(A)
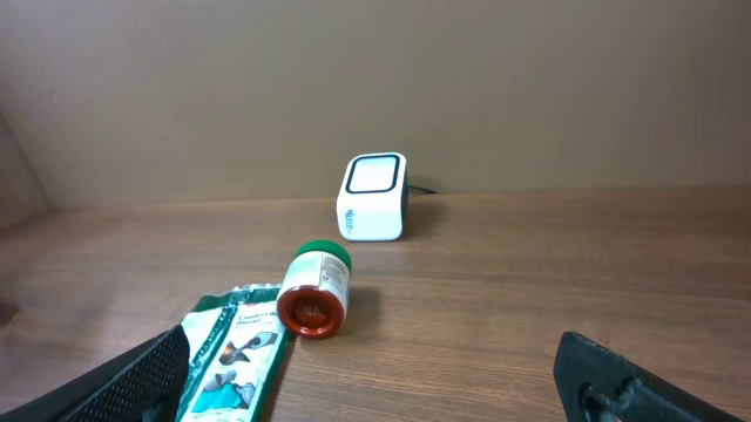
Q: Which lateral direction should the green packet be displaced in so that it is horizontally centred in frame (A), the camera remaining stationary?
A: Right
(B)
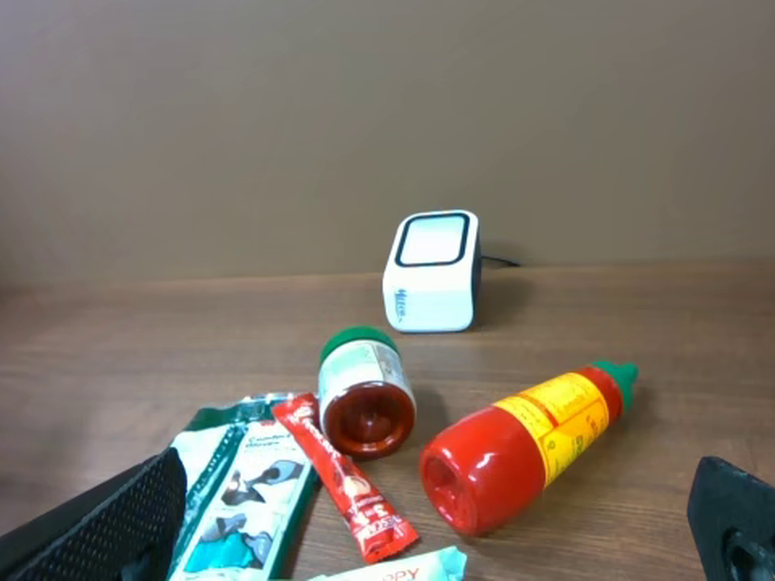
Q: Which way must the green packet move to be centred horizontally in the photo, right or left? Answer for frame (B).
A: Right
